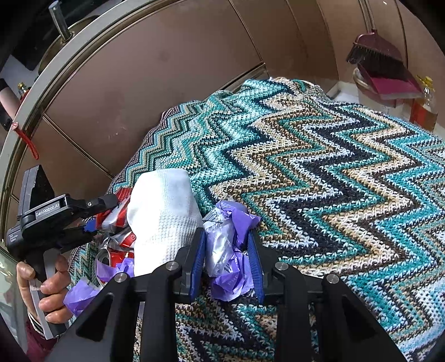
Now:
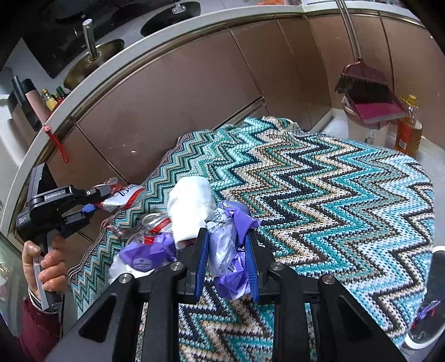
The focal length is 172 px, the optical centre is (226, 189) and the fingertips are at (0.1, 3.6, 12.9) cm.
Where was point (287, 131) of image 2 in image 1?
[310, 95]
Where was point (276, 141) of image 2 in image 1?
[294, 108]
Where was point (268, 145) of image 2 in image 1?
[283, 115]
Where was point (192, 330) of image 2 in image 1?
out of view
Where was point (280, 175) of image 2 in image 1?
[306, 163]
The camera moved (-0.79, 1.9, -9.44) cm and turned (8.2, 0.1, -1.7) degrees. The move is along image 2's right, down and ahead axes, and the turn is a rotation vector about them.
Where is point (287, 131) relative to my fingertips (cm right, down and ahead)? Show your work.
Same point in image 1: (310, 95)
Lens distortion: too large to triangulate
Depth by eye ≈ 26.1 cm
Right of the camera ≈ 10.2 cm
Down from the camera ≈ -9.7 cm
From the fingertips = (right, down, depth) − fingertips = (10.2, -9.7, 26.1) − (0.1, 3.6, 12.9) = (10.1, -13.3, 13.2) cm
Between the fingers? no
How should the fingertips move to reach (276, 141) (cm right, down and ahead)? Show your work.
Same point in image 1: (294, 108)
Lens distortion: too large to triangulate
Depth by eye ≈ 25.4 cm
Right of the camera ≈ 7.8 cm
Down from the camera ≈ -7.7 cm
From the fingertips = (right, down, depth) − fingertips = (7.8, -7.7, 25.4) − (0.1, 3.6, 12.9) = (7.7, -11.3, 12.5) cm
Between the fingers? no
